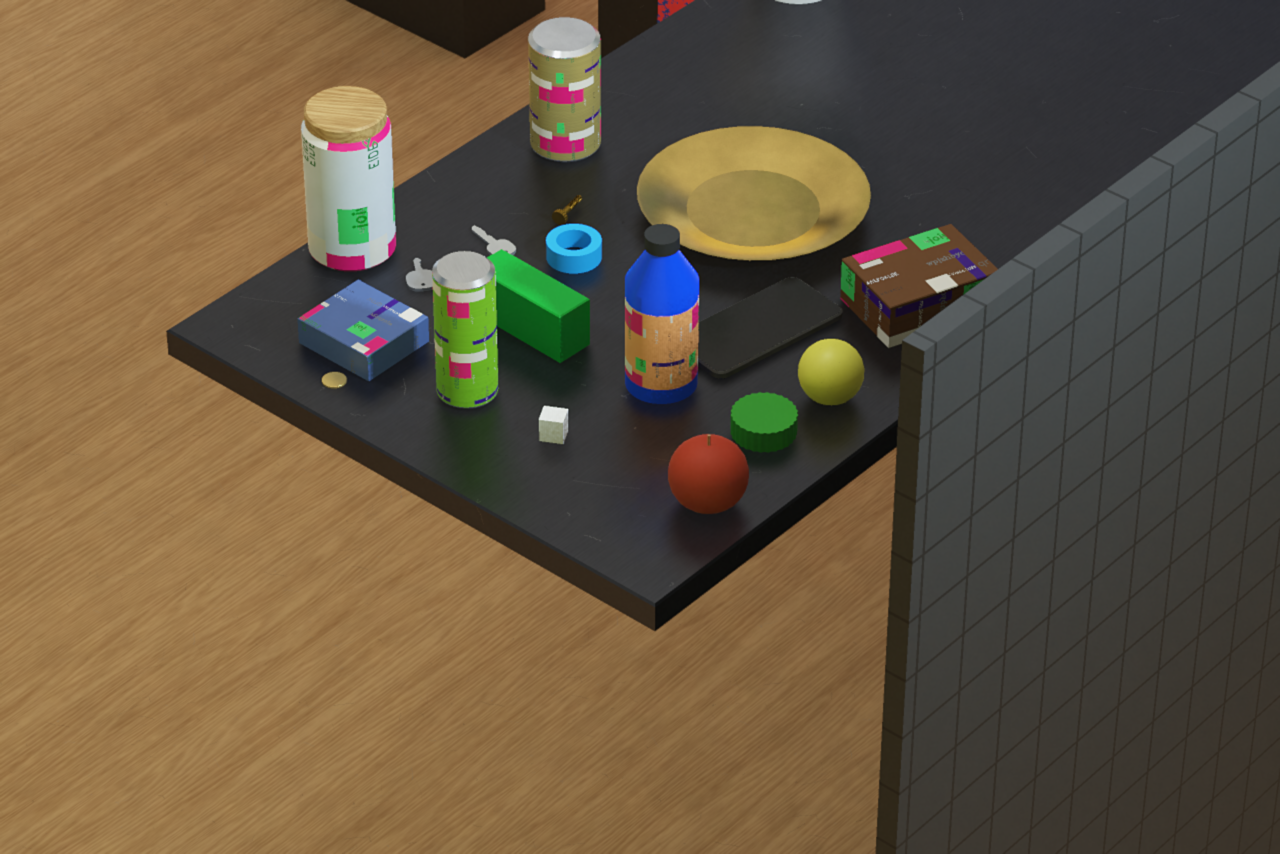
The camera's distance to the cap located at [764, 422] comes out to 11.1 feet.
Seen from the camera, the box located at [363, 330] lies at a depth of 11.4 feet.
The camera's distance to point [313, 171] comes out to 11.6 feet.
